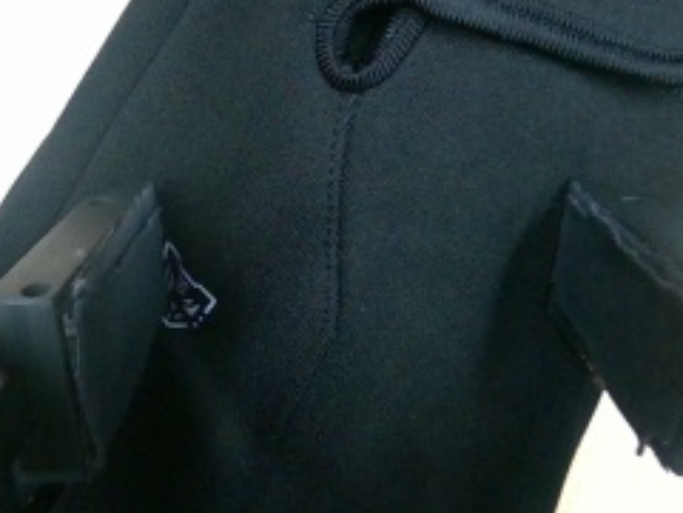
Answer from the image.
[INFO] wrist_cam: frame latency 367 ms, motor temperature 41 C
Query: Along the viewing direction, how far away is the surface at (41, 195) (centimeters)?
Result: about 10.3 cm
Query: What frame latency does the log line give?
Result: The log line gives a frame latency of 367 ms.
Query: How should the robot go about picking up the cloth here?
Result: It should pinch a fold of the fabric gently and lift slowly, taking care not to snag the cord or the stitching.
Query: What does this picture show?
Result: A close-up of dark fabric that looks like a garment, with a stitched seam, a looped cord and a small white-outlined logo, seen between two dark gripper fingers.
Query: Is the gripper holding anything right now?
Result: No, its two fingers are apart with nothing gripped between them, though they are over or close to dark fabric.
